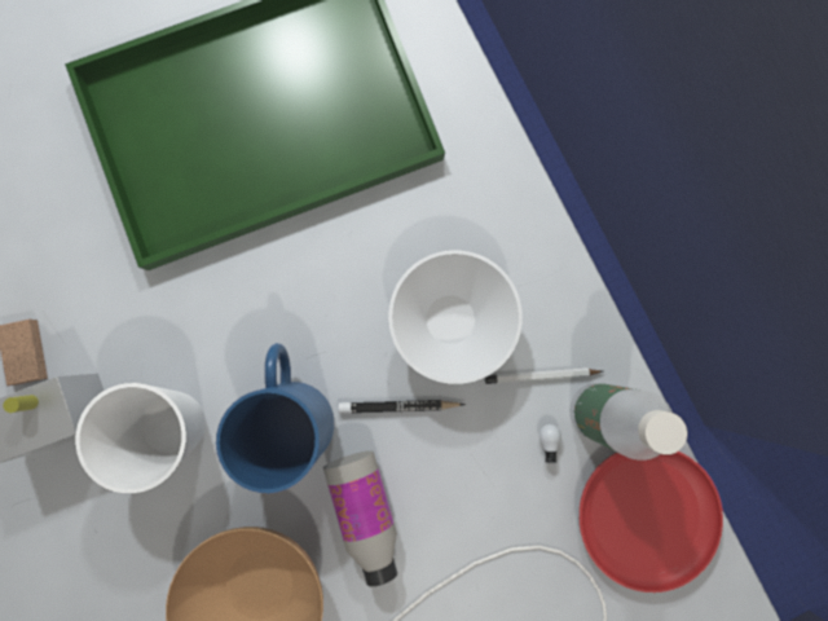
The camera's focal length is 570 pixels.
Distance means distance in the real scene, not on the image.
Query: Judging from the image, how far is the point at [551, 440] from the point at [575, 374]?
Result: about 0.067 meters
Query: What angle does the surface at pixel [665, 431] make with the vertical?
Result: about 90°
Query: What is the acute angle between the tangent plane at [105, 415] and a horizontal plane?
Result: about 81°
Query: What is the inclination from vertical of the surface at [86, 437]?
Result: about 11°
